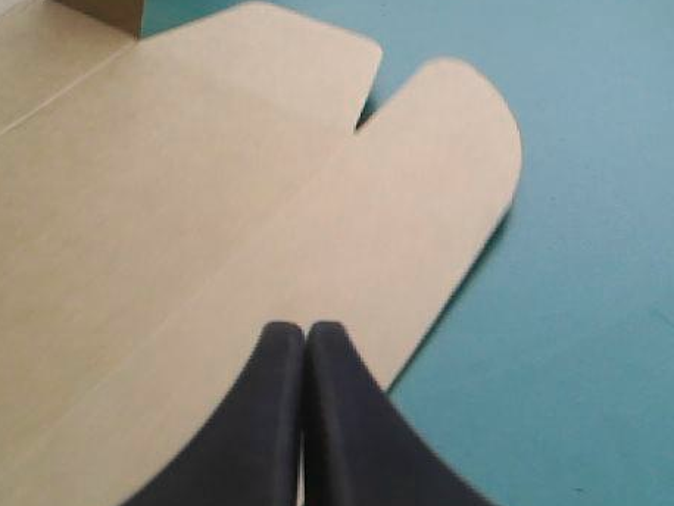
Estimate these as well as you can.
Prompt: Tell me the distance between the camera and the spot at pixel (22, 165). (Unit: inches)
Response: The picture puts the spot at pixel (22, 165) at a depth of 15.7 in.

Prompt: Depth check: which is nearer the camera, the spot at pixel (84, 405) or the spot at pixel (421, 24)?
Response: Between the spot at pixel (84, 405) and the spot at pixel (421, 24), the lens is nearest to the spot at pixel (84, 405).

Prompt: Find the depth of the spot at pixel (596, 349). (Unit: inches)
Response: The spot at pixel (596, 349) sits 13.8 in from the camera.

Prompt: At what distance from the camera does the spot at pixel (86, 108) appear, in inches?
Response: The camera is separated from the spot at pixel (86, 108) by 17.3 in.

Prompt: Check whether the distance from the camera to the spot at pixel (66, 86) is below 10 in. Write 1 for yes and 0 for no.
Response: 0

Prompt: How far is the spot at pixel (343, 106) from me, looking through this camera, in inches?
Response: From where the picture was taken, the spot at pixel (343, 106) is about 18.3 in away.

